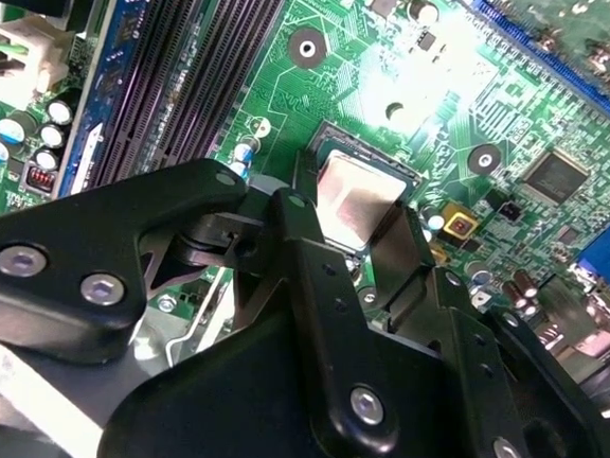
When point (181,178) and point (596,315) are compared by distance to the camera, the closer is point (181,178).
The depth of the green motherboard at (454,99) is 5.5 inches.
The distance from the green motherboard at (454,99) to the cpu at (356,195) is 1.8 inches.
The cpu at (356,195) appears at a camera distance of 5.9 inches.
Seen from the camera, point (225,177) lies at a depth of 4.4 inches.
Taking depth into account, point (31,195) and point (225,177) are 3.6 inches apart.
